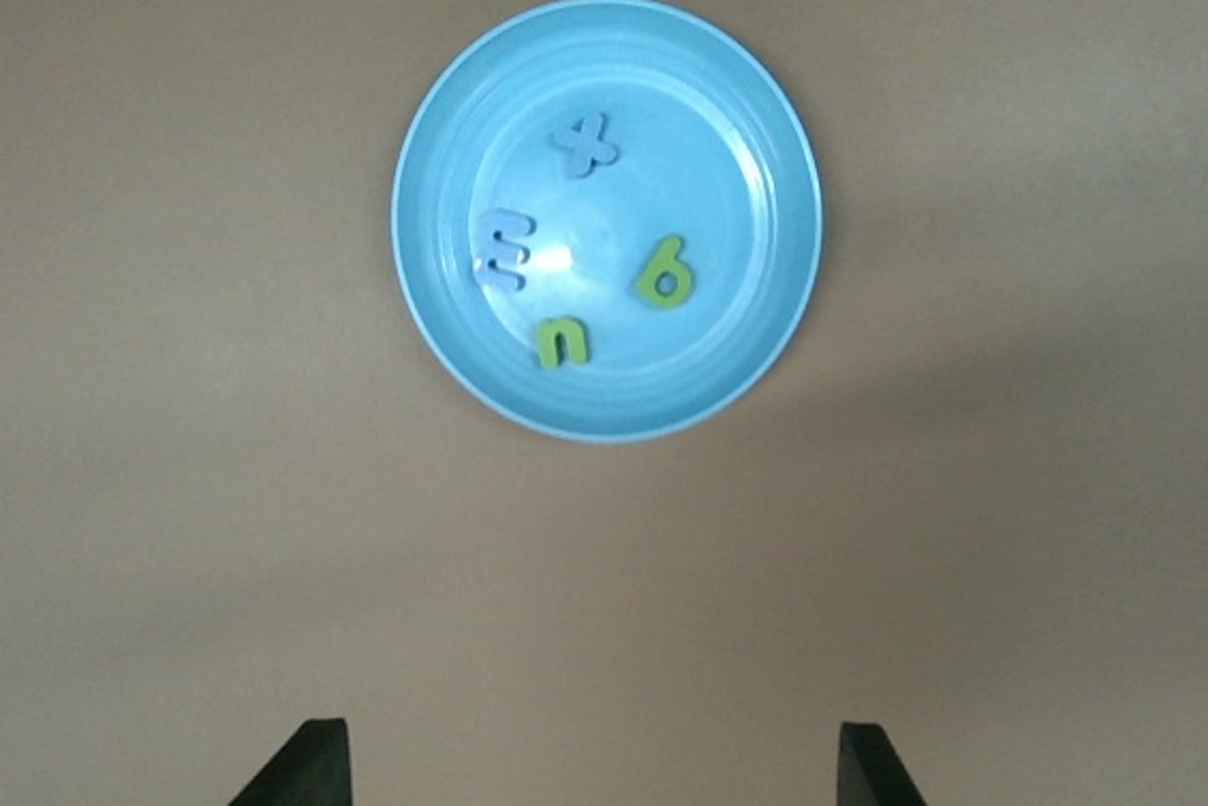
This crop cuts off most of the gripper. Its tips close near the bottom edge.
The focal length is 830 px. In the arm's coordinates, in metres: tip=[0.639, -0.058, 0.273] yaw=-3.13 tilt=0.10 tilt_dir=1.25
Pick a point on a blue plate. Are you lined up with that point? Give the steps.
Blue plate: pixel (608, 221)
Going straight down, the gripper lands at: (644, 477)
Error right in the picture ≈ -0.015 m
Error up in the picture ≈ 0.129 m
Picture right, in the arm's axes = (cos(yaw), sin(yaw)) = (cos(-3.13), sin(-3.13)) = (-1.000, -0.012)
Picture up, in the arm's axes = (-sin(yaw), cos(yaw)) = (0.012, -1.000)
Move = error right * picture right + error up * picture up = -0.015 * (-1.000, -0.012) + 0.129 * (0.012, -1.000) = (0.017, -0.129) m
New position = tip + move = (0.639, -0.058) + (0.017, -0.129) = (0.656, -0.187) m
Distance to move = sqrt(0.017^2 + (-0.129)^2) = 0.130 m
Lined up (within 0.02 m)? 0.130 >= 0.02, so no
